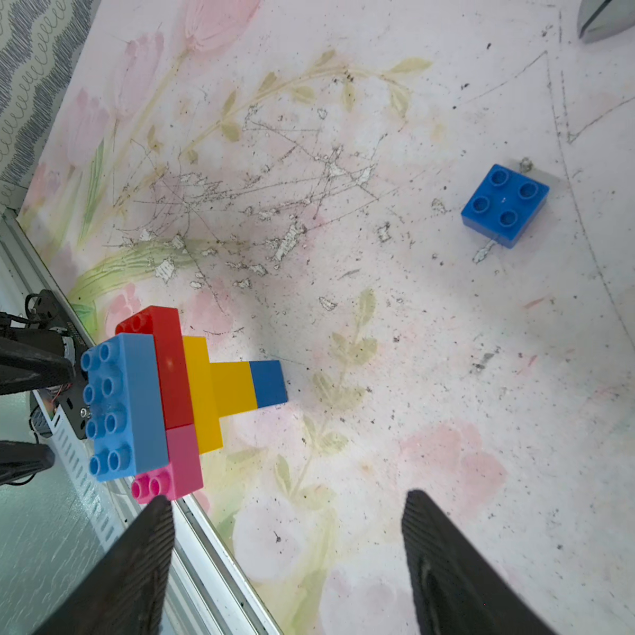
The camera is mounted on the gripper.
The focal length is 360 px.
### Would light from a torch held at the loose blue brick seen at (504, 206) have to travel right or left across the picture to reach the red block seen at (165, 396)?
(a) left
(b) right
(a)

### Tapping the red block seen at (165, 396) on its right edge sends it which way, away from the centre or toward the centre of the image?
(a) away from the centre
(b) toward the centre
(a)

### Picture a shutter sliding down over the image from the top. Which gets covered first: the loose blue brick seen at (504, 206) or the red block seen at (165, 396)?
(a) the red block
(b) the loose blue brick
(b)

